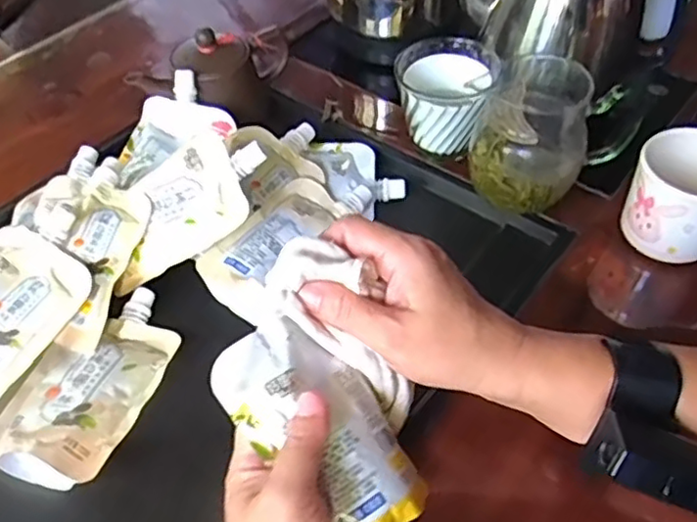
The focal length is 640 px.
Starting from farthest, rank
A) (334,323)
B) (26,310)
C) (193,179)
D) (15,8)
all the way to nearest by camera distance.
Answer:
1. (15,8)
2. (193,179)
3. (26,310)
4. (334,323)

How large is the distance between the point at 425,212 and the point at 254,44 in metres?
0.221

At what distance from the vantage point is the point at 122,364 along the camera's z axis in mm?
430

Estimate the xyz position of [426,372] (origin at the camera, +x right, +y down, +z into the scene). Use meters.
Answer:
(0.041, 0.059, 0.335)

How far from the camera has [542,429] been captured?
36.6cm

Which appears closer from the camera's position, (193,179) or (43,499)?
(43,499)

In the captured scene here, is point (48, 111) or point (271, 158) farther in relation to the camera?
point (48, 111)

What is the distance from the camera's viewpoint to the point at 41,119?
2.041 feet

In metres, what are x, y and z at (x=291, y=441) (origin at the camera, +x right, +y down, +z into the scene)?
(-0.028, 0.087, 0.302)

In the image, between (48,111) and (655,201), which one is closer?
(655,201)

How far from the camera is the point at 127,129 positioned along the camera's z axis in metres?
0.603

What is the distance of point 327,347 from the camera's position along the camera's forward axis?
1.165 feet

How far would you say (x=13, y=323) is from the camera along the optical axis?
422 millimetres

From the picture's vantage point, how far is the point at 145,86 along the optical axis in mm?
571

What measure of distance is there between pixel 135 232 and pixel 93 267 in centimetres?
4.1

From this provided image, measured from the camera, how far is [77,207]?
475mm

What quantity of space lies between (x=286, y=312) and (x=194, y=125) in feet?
0.935

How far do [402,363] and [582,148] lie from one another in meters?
0.259

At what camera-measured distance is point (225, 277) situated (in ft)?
1.546

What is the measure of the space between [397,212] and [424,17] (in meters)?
0.238

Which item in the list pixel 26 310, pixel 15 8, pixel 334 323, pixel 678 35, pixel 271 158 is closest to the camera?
pixel 334 323

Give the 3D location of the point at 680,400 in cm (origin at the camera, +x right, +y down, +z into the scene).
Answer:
(17.5, 7.4, 33.5)

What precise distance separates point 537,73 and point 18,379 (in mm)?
467
